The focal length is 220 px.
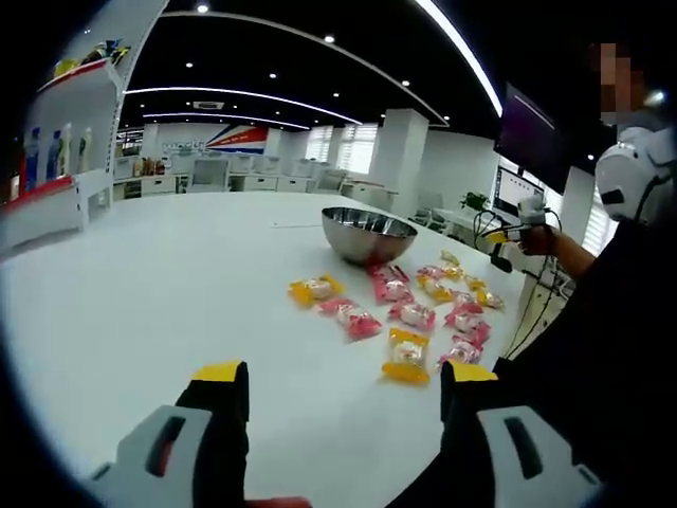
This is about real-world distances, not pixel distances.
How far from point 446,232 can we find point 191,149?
281.8 centimetres

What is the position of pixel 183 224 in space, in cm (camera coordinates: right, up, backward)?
(-43.2, 8.8, -47.6)

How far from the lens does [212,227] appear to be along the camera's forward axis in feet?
1.637

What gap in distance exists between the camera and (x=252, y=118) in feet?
18.009

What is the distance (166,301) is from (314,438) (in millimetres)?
247

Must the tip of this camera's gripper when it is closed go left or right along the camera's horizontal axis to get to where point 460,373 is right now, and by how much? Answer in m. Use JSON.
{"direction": "right", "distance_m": 0.057}

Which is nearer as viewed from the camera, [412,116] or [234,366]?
[234,366]

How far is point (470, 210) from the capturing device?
2.659 m

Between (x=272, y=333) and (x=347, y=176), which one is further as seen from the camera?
(x=347, y=176)

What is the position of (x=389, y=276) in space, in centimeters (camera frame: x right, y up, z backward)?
(7.9, -3.4, -39.2)

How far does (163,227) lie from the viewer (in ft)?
1.425

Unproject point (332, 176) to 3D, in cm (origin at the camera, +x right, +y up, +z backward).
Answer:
(-17.4, 108.5, -283.5)

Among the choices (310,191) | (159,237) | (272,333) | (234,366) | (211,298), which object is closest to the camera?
(234,366)

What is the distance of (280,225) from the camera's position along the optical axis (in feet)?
1.966

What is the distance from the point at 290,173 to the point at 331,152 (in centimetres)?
391.5

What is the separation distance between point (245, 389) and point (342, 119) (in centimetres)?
660.9

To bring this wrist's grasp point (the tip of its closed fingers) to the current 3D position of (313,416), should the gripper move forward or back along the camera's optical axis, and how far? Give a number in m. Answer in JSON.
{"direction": "forward", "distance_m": 0.024}

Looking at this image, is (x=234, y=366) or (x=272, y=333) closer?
(x=234, y=366)

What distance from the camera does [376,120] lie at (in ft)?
16.482

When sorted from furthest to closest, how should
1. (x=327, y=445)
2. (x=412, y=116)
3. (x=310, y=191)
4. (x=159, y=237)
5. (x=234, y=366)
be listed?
(x=412, y=116) → (x=310, y=191) → (x=159, y=237) → (x=327, y=445) → (x=234, y=366)

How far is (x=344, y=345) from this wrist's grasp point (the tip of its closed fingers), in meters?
0.123

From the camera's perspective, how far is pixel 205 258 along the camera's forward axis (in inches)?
13.63

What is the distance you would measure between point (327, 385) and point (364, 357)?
0.190ft

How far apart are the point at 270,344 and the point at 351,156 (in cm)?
605.2

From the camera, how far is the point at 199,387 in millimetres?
68

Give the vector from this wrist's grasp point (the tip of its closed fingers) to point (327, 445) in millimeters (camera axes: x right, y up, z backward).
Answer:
(-11, -92, -1)

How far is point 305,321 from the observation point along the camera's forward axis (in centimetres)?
26.3
